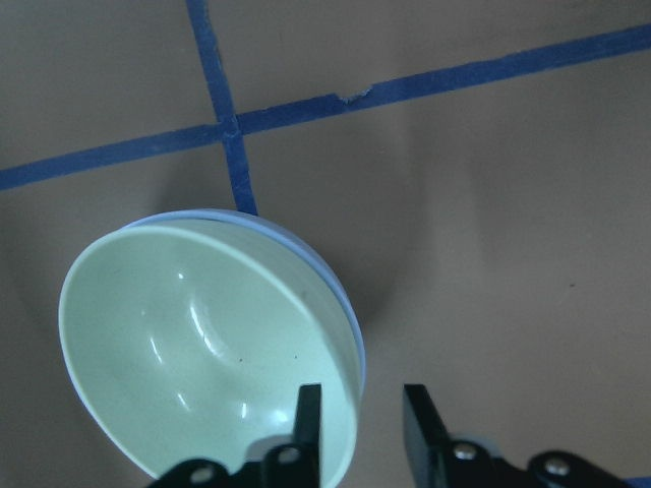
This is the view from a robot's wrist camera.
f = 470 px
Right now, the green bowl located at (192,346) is 119 mm from the gripper tips.
